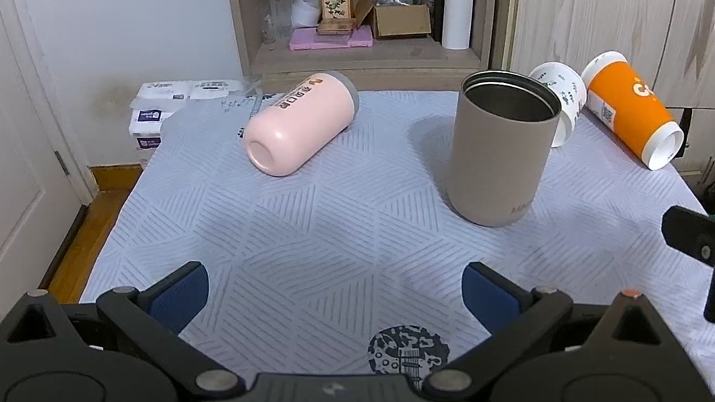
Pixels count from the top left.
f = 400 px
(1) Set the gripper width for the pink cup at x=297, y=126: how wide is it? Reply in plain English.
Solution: 2.3 inches
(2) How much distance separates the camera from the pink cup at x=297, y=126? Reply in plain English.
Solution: It's roughly 13.1 inches from the lens.
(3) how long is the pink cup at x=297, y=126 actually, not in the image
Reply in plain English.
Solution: Around 4.7 inches long.
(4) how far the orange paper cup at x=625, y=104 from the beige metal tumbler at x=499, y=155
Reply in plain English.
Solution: approx 9.5 inches
